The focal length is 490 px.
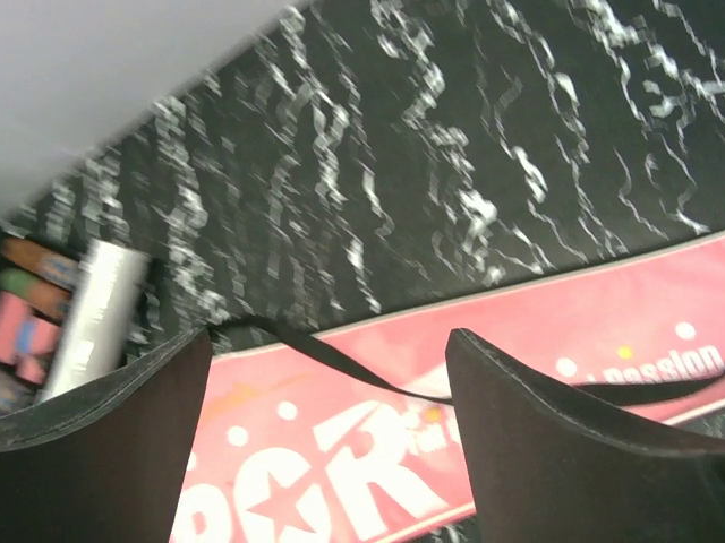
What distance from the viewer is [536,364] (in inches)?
14.66

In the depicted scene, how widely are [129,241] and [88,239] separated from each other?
9.3 cm

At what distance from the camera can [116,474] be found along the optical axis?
0.084 m

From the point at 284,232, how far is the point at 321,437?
0.733 ft

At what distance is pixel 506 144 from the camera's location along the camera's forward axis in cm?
45.1

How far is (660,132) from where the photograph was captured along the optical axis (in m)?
0.398

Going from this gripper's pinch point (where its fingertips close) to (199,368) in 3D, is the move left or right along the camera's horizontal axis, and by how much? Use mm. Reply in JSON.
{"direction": "left", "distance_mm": 36}

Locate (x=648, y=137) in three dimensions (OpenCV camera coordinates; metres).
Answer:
(0.227, -0.107, 0.402)

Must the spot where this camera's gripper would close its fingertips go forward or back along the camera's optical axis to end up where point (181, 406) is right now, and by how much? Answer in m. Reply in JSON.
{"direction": "back", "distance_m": 0.028}

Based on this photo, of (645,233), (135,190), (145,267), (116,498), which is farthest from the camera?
(135,190)

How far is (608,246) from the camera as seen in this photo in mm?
396

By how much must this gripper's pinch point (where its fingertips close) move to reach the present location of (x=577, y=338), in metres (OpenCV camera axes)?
(0.167, 0.028, 0.219)

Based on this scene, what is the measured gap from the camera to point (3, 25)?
1.743 ft

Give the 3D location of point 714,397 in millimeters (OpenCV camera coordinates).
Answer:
(227, 82, 328)

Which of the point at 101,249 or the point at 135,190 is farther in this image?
the point at 135,190

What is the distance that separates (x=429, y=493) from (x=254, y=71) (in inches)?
20.57

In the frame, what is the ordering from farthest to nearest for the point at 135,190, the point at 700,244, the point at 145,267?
1. the point at 135,190
2. the point at 145,267
3. the point at 700,244

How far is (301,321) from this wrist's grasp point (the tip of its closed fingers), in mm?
359

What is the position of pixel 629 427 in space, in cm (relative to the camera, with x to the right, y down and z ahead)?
(4.1, 2.4, 7.8)

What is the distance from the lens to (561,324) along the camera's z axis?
37.5 cm

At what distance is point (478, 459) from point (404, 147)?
0.412 metres

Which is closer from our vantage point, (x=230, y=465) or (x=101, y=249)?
(x=230, y=465)

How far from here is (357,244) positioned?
1.621 feet

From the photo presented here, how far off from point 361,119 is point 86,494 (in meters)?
0.496

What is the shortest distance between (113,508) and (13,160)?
820 millimetres

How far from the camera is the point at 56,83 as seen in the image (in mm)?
614

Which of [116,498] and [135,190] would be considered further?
[135,190]
